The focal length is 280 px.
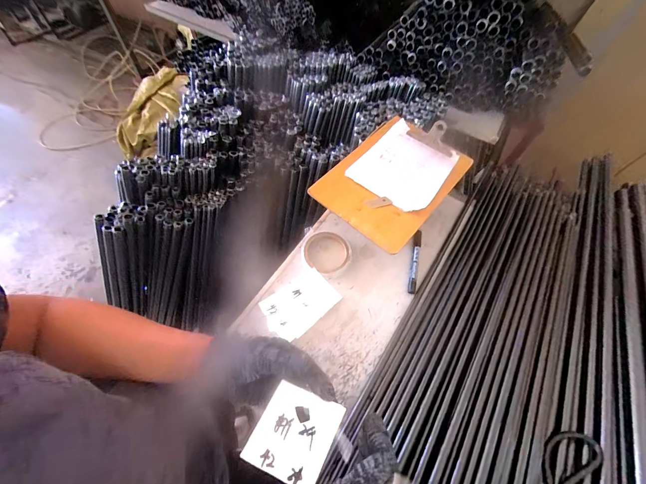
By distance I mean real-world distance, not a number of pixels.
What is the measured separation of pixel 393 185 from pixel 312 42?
0.676 metres

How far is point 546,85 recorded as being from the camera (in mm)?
692

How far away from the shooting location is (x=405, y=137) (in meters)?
0.571

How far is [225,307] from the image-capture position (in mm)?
805

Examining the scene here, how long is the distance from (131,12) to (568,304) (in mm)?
2297

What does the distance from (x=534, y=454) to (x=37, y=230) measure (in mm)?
2067

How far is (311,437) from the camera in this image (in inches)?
11.58

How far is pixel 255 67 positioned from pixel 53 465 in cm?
95.7

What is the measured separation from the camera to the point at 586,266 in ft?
1.800

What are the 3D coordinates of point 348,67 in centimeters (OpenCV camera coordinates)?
(7.4, -50.3, 80.3)

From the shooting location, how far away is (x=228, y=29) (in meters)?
0.977

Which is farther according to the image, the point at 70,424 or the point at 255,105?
the point at 255,105

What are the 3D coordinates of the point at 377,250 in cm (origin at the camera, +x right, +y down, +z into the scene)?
(11.1, 1.7, 57.3)

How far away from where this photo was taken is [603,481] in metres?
0.382

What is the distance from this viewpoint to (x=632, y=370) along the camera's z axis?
0.451 metres

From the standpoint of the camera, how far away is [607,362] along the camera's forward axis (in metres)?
0.463

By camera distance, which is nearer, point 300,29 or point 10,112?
point 300,29

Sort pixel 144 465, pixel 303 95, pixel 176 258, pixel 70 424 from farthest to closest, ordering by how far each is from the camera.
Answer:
pixel 303 95 > pixel 176 258 > pixel 144 465 > pixel 70 424

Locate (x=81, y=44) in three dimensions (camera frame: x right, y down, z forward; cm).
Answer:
(-162.6, -133.3, 188.2)

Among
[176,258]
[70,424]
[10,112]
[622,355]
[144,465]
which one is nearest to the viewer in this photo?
[70,424]

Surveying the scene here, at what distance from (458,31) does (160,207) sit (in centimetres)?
81.0

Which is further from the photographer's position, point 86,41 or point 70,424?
point 86,41

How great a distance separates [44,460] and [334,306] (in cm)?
39.0
